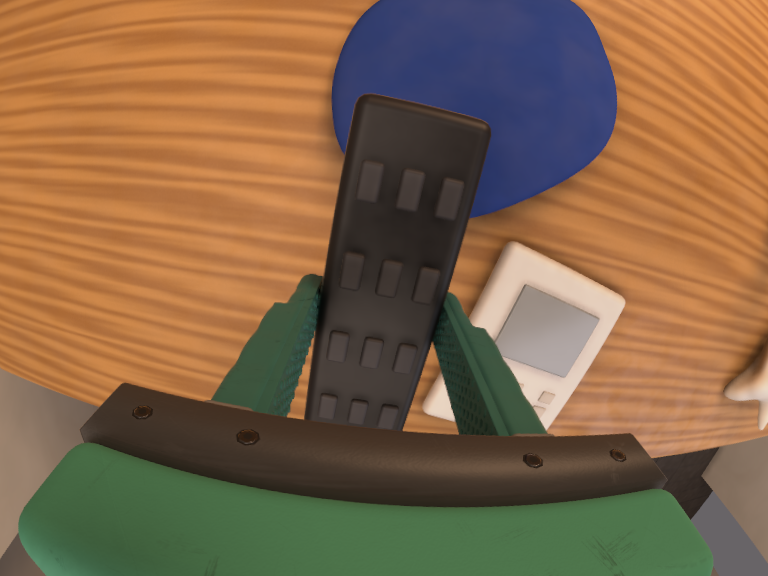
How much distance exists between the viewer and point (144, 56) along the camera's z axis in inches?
10.68

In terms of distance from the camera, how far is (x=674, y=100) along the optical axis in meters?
0.29

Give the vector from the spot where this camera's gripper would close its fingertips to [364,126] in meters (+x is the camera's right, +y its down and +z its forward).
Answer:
(-0.004, -0.074, -0.062)

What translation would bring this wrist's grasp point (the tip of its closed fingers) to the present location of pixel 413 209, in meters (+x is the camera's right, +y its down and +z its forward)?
(0.016, -0.041, -0.052)

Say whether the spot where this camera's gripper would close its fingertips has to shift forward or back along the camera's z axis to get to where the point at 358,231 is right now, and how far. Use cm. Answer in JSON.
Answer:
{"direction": "back", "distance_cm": 4.4}

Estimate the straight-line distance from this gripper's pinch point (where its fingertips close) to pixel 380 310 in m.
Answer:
0.03

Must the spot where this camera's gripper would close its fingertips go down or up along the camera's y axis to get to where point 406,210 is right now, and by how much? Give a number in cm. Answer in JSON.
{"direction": "up", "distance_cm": 4.1}

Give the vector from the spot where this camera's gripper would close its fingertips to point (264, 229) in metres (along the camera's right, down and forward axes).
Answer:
(-0.106, -0.062, 0.126)

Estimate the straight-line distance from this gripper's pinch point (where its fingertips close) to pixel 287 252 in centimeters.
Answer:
16.3

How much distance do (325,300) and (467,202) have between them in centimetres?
7.9

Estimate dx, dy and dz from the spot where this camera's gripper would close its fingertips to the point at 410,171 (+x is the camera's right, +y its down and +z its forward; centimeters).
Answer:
(1.4, -5.6, -5.8)

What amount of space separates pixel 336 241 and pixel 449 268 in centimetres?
5.2

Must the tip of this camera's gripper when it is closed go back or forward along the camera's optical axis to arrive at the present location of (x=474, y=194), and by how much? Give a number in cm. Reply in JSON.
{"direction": "back", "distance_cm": 4.9}

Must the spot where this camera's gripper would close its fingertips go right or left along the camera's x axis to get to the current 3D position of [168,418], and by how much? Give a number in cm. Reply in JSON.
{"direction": "left", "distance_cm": 4.0}

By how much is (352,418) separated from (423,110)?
0.527ft

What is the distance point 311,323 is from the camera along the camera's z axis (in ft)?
0.57

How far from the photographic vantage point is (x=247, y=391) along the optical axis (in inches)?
3.80

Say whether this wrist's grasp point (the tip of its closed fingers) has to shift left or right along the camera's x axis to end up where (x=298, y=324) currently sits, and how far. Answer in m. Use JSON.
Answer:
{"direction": "left", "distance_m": 0.029}

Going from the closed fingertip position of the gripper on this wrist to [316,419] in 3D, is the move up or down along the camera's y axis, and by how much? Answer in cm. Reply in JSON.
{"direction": "down", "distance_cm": 6.8}

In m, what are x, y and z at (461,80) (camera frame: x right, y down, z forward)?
(0.060, -0.160, 0.261)
